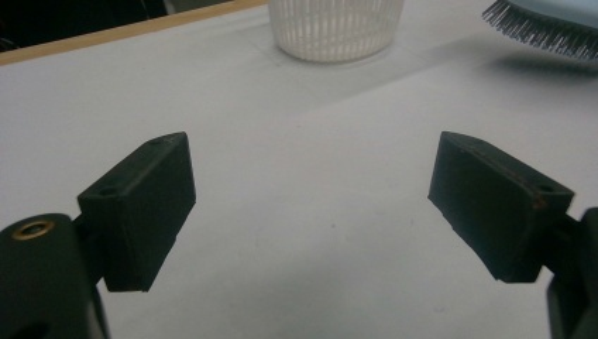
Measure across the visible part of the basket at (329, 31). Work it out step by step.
Physical size ≈ 11.4 cm
Edge pixels: (274, 31), (394, 31)
Apparent size = 394 - 274 = 120 px
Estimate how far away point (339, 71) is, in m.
0.277
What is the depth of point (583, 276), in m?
0.058
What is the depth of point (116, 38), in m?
0.387
